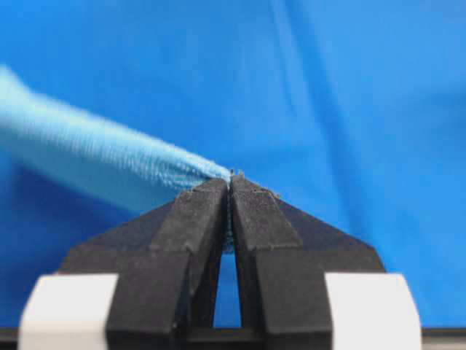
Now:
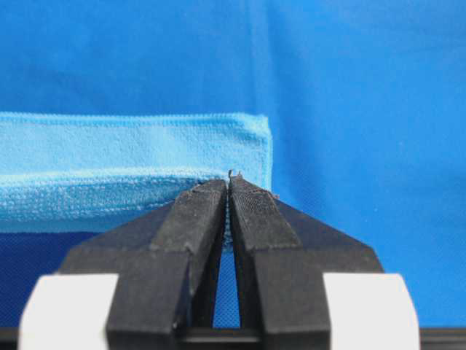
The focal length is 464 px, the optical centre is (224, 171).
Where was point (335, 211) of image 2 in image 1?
[345, 146]
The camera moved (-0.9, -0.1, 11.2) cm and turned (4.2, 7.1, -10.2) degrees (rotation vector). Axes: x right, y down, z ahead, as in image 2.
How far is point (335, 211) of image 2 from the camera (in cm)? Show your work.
Match in image 1: (345, 146)
Lens distortion: small
Without the rotation = (345, 146) rotated by (-4.2, -7.1, 10.2) degrees = (285, 196)
Shift in x = 285 - 335 = -50 px
Pixels from centre = 285 - 224 = 61 px
Depth = (focal length × move right - pixels from centre × move ahead) / shift = (464 × (-0.9) - 61 × 11.2) / (-50) = (-417.6 - 683.2) / (-50) = -1100.8 / (-50) = 22.0 cm
